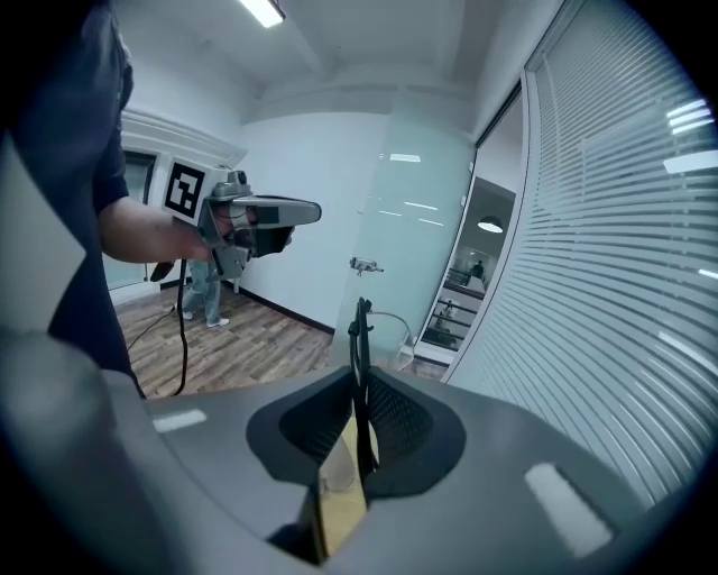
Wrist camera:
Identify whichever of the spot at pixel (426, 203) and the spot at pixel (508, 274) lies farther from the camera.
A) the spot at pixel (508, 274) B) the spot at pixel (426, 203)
B

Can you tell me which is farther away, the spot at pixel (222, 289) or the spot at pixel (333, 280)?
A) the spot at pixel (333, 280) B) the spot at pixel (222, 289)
B

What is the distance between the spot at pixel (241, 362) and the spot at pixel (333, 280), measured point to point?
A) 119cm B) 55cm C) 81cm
A

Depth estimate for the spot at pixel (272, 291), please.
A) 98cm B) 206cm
B

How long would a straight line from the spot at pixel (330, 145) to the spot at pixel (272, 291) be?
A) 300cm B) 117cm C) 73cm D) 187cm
D

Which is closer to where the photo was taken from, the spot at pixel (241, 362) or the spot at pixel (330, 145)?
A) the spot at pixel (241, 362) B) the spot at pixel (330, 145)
A

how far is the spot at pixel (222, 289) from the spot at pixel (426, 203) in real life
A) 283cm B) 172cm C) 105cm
A

